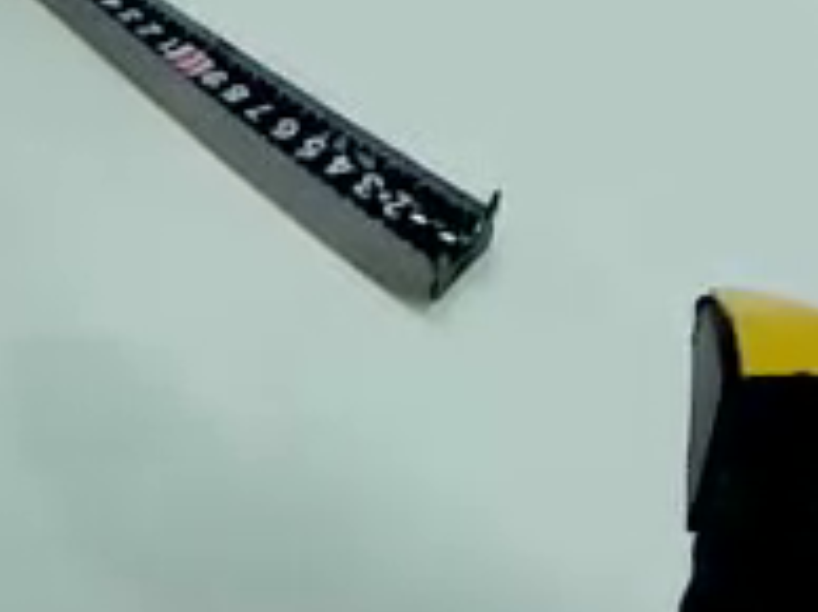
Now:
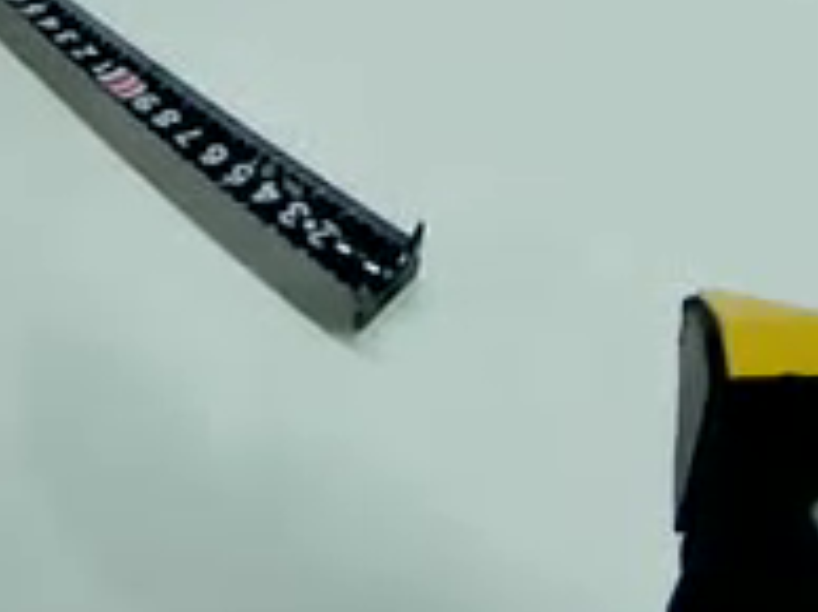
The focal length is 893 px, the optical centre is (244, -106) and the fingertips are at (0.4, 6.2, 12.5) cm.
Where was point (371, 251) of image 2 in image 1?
[447, 220]
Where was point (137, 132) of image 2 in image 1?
[205, 108]
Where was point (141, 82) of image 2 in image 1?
[208, 58]
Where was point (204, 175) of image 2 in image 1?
[276, 148]
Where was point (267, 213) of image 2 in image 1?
[342, 185]
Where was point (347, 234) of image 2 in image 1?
[422, 204]
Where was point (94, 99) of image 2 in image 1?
[161, 75]
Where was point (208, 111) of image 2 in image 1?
[278, 86]
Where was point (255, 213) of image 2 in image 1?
[329, 185]
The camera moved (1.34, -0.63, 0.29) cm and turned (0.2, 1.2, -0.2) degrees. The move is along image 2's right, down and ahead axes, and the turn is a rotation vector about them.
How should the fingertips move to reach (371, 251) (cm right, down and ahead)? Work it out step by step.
Same point in image 1: (447, 220)
Lens distortion: too large to triangulate
Depth by eye ~ 20.3 cm
Right of the camera ~ 3.1 cm
Down from the camera ~ 8.6 cm
Offset = (right, down, depth) - fingertips = (3.1, 8.6, 20.3) - (0.4, 6.2, 12.5) = (2.7, 2.4, 7.8) cm
Between the fingers? no
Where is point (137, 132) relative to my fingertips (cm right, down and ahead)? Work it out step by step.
Same point in image 1: (205, 108)
Lens distortion: small
With the camera's turn undone = (205, 108) rotated by (-0.2, -1.2, 0.2) degrees = (185, 111)
Shift in x = 185 - 137 = 48 px
Pixels from centre = 185 - 244 = -59 px
Depth = (focal length * move right - pixels from centre * move ahead) / shift = (893 * 1.34 - (-59) * 0.29) / 48 = (1196.62 - (-17.11)) / 48 = 1213.73 / 48 = 25.3 cm
Right of the camera ~ -3.1 cm
Down from the camera ~ 7.0 cm
Offset = (right, down, depth) - fingertips = (-3.1, 7.0, 25.3) - (0.4, 6.2, 12.5) = (-3.5, 0.8, 12.8) cm
Between the fingers? no
